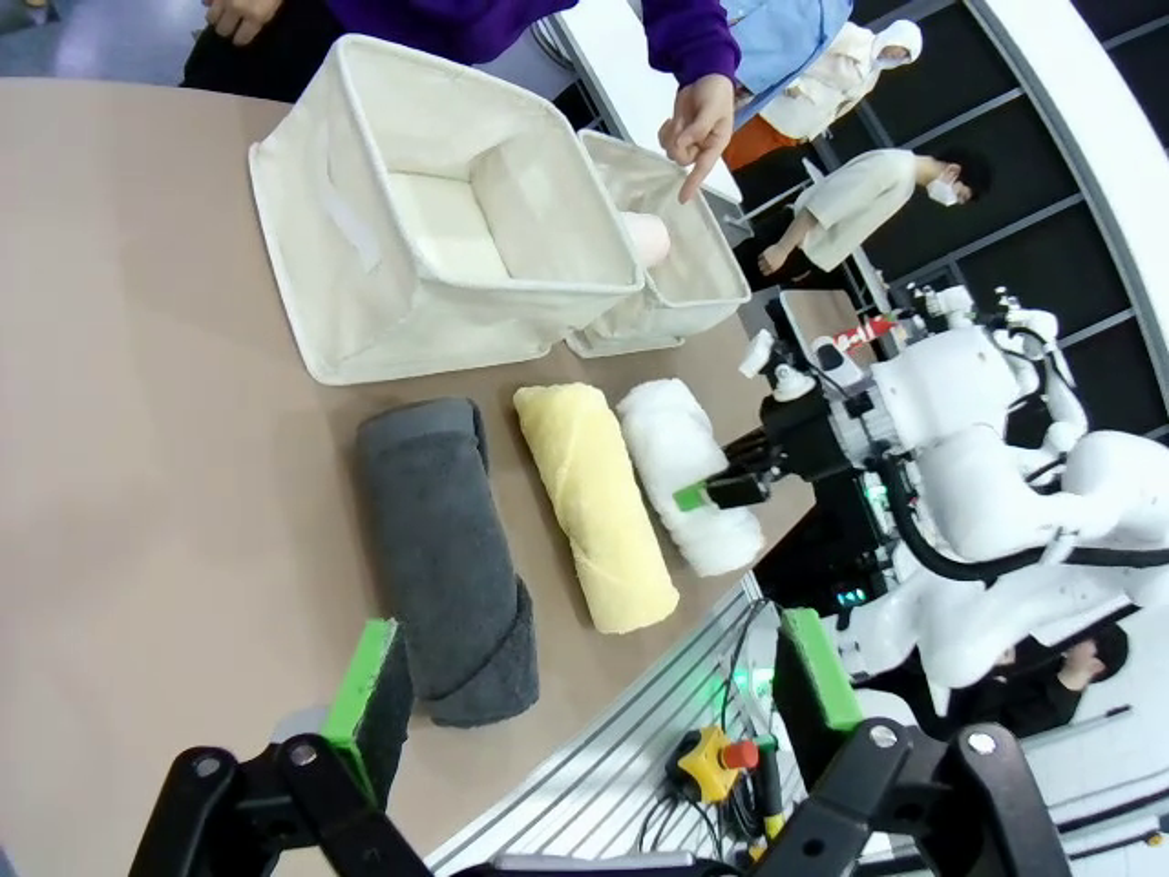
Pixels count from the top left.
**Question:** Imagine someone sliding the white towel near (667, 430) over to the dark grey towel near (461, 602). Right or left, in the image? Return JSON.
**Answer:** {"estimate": "left"}

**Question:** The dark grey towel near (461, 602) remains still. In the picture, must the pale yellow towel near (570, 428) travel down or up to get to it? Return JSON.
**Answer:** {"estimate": "down"}

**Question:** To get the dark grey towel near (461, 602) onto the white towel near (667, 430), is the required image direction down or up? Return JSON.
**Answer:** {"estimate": "up"}

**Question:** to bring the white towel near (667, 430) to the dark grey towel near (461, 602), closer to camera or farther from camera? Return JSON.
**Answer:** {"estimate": "closer"}

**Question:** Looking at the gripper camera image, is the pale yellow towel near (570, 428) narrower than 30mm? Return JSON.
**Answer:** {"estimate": false}

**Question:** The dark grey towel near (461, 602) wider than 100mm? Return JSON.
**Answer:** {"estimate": false}

